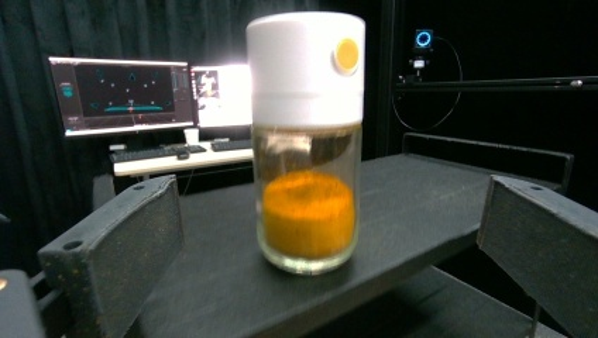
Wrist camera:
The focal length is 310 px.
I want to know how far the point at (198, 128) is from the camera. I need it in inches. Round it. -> 61
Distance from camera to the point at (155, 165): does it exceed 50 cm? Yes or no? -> yes
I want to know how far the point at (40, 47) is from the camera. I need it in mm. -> 1344
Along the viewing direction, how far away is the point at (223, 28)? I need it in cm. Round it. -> 167
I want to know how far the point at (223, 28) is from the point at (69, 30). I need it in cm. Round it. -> 71
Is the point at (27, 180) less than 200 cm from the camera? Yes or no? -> yes
